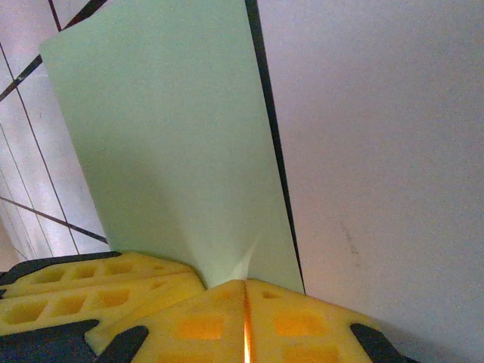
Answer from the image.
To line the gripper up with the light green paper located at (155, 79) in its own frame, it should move 2.8 cm to the left and 6.1 cm up.
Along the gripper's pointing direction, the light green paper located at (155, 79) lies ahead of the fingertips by 2.7 cm.
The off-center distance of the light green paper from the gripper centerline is 2.8 cm to the left.
